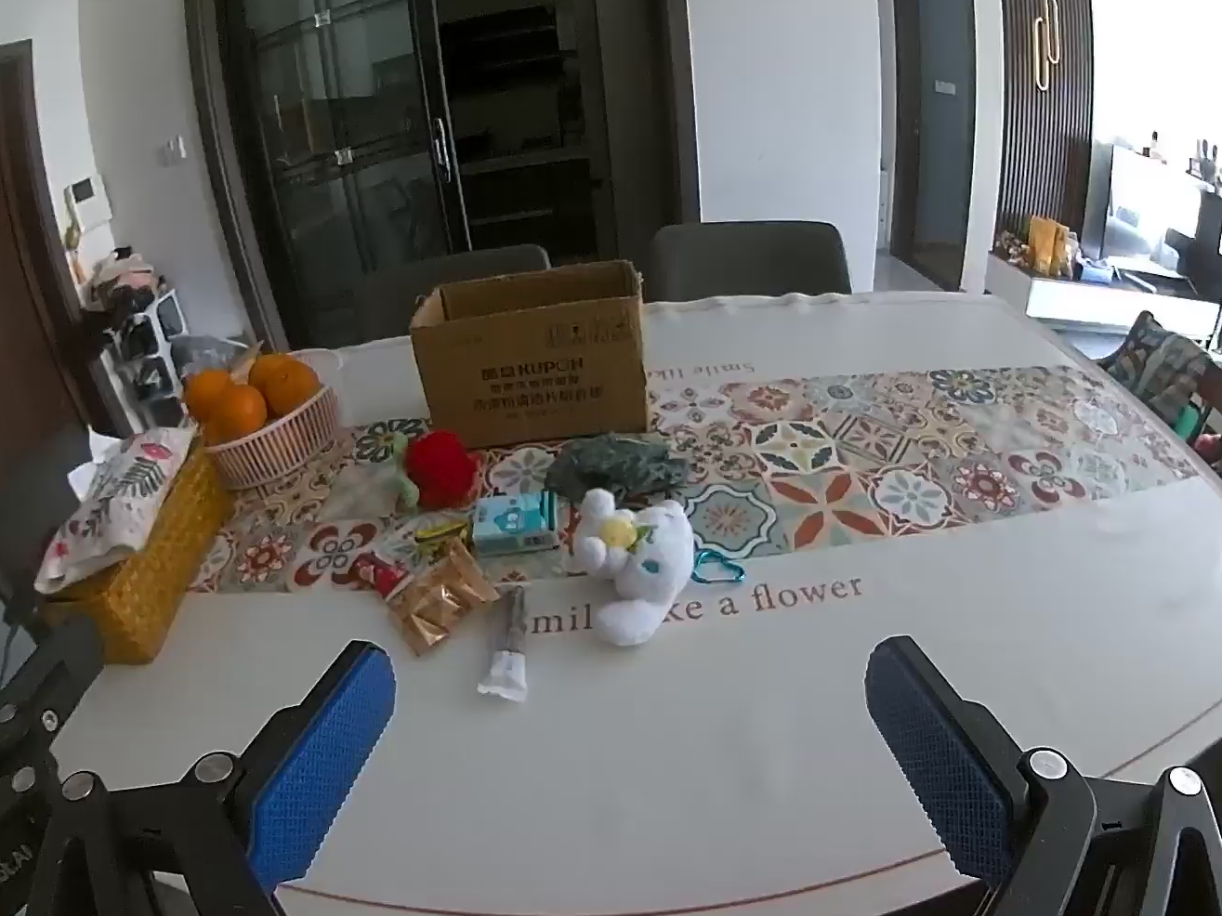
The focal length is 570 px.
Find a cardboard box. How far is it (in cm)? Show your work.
Location: (534, 356)
Edges: (418, 365), (641, 345)
Size in pixels = sqrt((641 - 418)**2 + (365 - 345)**2) = 224 px
Actual size ~ 22.8 cm
Depth = focal length * actual size / size in pixels = 570 * 22.8 / 224 = 58.0 cm
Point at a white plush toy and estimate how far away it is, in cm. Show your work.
Location: (643, 553)
Edges: (617, 645), (640, 511)
Size in pixels = sqrt((640 - 617)**2 + (645 - 511)**2) = 136 px
Actual size ~ 10.1 cm
Depth = focal length * actual size / size in pixels = 570 * 10.1 / 136 = 42.3 cm
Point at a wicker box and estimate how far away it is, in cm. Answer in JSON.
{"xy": [167, 566], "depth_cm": 44.2}
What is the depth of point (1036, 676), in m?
0.330
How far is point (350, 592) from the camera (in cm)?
46.4
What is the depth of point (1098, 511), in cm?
45.0
